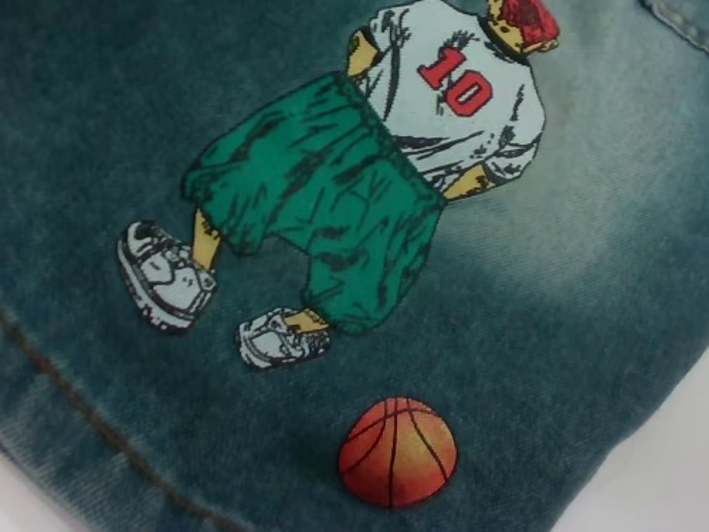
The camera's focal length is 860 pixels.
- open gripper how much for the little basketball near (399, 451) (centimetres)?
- roughly 2.9 cm
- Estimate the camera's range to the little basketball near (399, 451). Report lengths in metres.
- roughly 0.208 m
